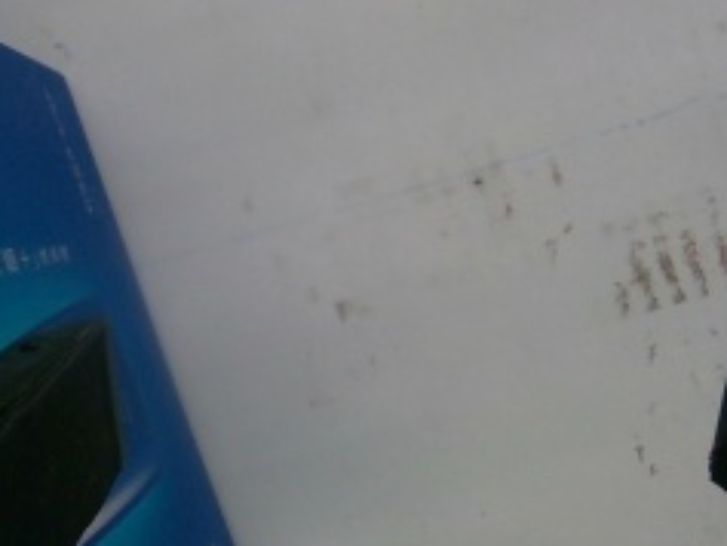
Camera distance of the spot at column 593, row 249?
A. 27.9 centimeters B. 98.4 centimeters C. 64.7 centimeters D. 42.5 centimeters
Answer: A
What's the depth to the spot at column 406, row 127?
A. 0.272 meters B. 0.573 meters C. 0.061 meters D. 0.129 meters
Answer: A
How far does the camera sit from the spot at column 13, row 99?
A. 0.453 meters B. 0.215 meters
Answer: B
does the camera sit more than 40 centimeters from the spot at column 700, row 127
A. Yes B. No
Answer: B
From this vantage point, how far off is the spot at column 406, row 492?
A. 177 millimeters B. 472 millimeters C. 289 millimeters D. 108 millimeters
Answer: C
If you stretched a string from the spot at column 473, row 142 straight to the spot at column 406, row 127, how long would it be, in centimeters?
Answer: 2.8 centimeters.
